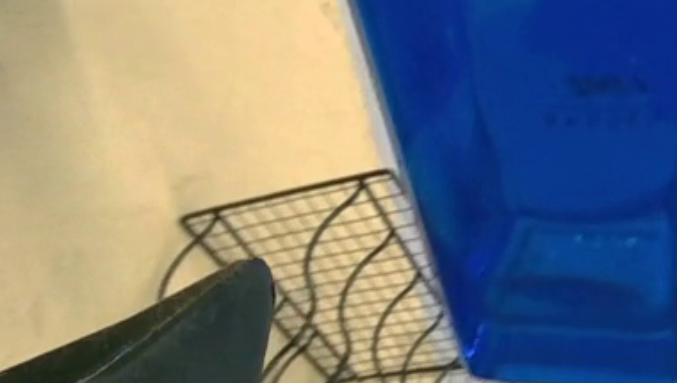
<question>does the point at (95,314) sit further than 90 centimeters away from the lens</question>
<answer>No</answer>
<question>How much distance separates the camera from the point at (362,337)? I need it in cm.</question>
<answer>The point at (362,337) lies at roughly 66.4 centimeters from the camera.</answer>
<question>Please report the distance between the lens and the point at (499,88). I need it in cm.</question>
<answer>The point at (499,88) has a depth from the camera of 13.1 centimeters.</answer>
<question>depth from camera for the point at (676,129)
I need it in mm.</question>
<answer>From the lens, the point at (676,129) is about 122 millimeters away.</answer>
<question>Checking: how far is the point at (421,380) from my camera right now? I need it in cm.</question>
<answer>The point at (421,380) sits 73.8 centimeters from the camera.</answer>
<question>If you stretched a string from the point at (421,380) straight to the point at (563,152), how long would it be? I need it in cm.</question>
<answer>From the point at (421,380) to the point at (563,152) it is 63.4 centimeters.</answer>
